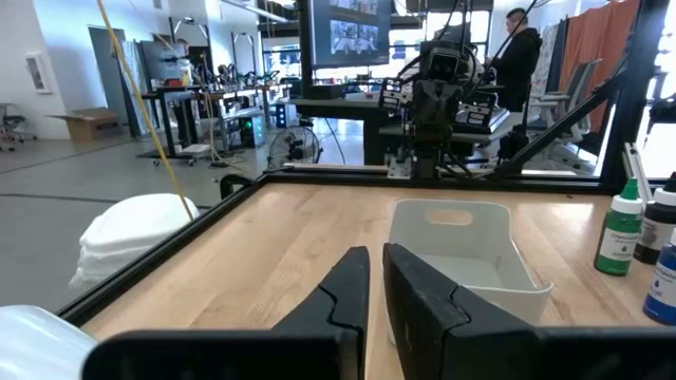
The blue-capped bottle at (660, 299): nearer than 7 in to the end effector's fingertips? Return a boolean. False
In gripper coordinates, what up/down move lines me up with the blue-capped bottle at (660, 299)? 6.2 in down
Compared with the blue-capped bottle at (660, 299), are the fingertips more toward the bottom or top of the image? Top
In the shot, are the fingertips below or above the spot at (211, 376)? Above
